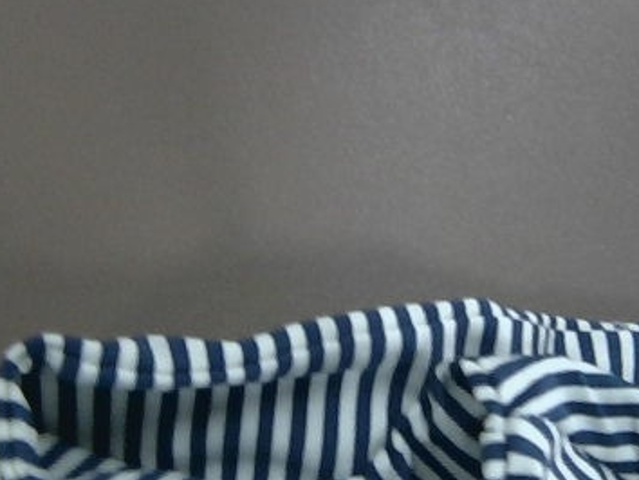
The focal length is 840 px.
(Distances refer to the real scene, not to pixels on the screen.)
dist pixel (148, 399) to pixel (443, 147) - 0.09 metres
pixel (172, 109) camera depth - 0.19 metres
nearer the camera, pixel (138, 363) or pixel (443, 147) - pixel (138, 363)
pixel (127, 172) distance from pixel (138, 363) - 0.05 metres
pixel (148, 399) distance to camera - 0.17 metres
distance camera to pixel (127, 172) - 0.19 metres
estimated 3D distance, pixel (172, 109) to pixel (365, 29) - 0.05 metres
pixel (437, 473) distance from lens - 0.17 metres
